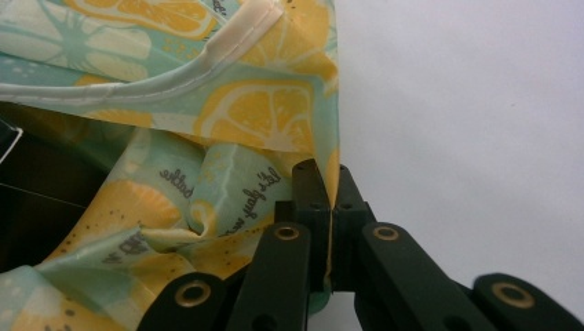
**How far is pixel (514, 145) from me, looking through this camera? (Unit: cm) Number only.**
13.3

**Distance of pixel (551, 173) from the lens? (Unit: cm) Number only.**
13.0

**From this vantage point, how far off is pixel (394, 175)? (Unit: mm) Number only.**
128

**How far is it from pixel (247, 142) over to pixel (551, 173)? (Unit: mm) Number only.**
133

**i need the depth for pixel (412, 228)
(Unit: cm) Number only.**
12.1

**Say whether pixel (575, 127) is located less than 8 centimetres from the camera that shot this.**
Nope

